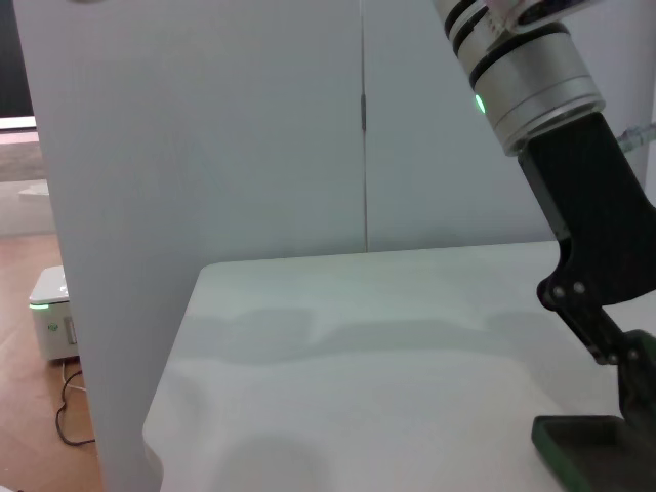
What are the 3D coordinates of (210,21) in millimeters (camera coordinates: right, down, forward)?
(-140, -255, 704)

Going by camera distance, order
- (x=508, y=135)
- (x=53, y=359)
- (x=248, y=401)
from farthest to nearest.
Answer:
(x=53, y=359)
(x=248, y=401)
(x=508, y=135)

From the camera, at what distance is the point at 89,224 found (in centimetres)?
78.1

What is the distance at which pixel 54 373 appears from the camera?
2.541 metres

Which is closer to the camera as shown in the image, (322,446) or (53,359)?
(322,446)

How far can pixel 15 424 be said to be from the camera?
2194 mm

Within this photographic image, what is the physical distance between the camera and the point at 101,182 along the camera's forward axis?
0.763 meters

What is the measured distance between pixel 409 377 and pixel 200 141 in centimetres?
40.8

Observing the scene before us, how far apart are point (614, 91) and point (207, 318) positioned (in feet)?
1.899

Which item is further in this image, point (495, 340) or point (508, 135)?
point (495, 340)

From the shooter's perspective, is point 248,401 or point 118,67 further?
point 118,67

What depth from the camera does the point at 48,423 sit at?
2.194 meters

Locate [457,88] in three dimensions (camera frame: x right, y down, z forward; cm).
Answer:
(15.0, -19.5, 76.1)

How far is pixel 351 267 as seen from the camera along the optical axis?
760 mm

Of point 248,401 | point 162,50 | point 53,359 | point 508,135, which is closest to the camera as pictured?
point 508,135

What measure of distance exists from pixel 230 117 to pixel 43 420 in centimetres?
188.9

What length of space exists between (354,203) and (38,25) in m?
0.416

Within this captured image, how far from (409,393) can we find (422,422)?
4.0cm

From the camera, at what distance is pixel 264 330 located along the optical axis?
59.5cm

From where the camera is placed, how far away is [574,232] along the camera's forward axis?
364 mm

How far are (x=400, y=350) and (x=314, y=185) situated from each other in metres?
0.302

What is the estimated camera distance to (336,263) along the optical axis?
2.534ft

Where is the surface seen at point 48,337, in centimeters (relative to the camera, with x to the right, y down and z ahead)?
(-120.5, 37.8, 263.8)
